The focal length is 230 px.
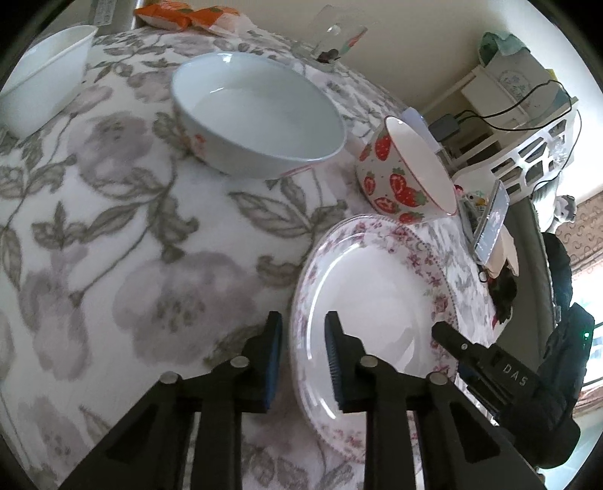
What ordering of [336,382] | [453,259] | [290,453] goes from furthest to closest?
[453,259]
[290,453]
[336,382]

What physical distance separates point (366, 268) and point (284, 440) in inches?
5.22

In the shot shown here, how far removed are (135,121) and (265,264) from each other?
14.6cm

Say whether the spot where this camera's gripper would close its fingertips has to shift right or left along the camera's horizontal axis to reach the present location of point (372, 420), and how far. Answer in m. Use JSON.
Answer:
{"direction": "right", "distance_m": 0.021}

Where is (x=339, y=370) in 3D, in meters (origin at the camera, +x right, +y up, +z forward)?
(0.014, -0.041, 0.078)

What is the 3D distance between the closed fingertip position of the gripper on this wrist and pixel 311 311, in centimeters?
0.9

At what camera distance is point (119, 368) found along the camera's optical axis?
7.6 centimetres

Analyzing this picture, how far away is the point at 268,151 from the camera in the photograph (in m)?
0.137

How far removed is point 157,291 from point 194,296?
2.0cm

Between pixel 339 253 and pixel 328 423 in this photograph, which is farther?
pixel 339 253

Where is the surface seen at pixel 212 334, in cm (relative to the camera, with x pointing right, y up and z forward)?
(-4.5, -3.8, 10.8)

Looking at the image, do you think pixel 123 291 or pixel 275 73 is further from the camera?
pixel 275 73

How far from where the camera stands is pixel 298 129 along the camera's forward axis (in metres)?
0.149

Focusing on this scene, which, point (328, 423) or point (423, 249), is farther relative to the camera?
point (423, 249)

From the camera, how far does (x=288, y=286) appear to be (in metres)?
0.140

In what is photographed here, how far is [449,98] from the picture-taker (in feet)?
1.462

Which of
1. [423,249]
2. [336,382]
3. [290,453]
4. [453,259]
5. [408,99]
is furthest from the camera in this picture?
[408,99]

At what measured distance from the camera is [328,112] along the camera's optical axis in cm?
14.3

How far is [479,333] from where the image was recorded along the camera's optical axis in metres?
0.286

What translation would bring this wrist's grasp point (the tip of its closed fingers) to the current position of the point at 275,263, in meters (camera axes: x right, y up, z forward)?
(-0.015, 0.032, 0.009)

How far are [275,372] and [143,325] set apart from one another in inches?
2.68

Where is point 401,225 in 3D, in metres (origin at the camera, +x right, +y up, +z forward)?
(0.084, 0.028, 0.177)

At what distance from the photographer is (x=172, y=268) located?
10.8 cm

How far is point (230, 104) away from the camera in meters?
0.132

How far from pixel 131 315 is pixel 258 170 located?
0.097 meters

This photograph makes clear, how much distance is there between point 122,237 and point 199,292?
0.054 metres

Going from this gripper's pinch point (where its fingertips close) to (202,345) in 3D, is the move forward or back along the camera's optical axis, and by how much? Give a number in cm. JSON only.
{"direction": "back", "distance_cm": 2.7}
